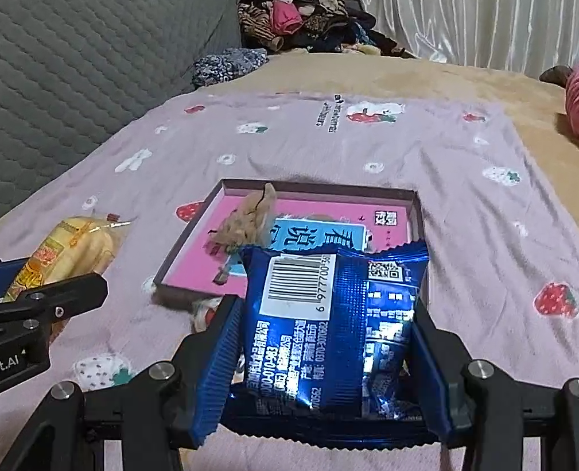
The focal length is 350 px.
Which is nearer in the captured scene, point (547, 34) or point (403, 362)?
point (403, 362)

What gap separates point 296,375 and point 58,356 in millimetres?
366

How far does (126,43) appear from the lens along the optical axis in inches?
35.49

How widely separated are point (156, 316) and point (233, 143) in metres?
0.425

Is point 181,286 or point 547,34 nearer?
point 181,286

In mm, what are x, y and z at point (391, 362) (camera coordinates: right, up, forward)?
(28, -37, 93)

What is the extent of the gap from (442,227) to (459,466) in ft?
1.067

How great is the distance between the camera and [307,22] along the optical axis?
1.656 meters

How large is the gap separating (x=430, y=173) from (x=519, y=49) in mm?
2445

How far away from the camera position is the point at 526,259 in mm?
387

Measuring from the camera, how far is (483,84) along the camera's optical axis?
109.3 centimetres

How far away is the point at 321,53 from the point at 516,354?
1.602 m

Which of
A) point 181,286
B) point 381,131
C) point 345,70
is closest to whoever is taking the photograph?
point 181,286

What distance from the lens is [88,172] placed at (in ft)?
2.157

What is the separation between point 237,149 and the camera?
684 millimetres

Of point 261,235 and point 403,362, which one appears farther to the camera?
point 261,235

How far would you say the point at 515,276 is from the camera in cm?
37.0

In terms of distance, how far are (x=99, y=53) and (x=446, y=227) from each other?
3.233 feet

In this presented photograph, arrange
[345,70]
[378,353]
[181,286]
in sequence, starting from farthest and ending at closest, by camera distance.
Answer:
[345,70]
[181,286]
[378,353]

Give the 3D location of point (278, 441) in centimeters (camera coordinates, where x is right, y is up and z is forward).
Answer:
(-1.3, -17.0, 25.6)

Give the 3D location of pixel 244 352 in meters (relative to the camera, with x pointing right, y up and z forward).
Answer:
(-0.014, -0.034, 0.100)

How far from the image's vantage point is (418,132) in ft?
2.274

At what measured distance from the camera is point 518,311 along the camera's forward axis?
328 mm
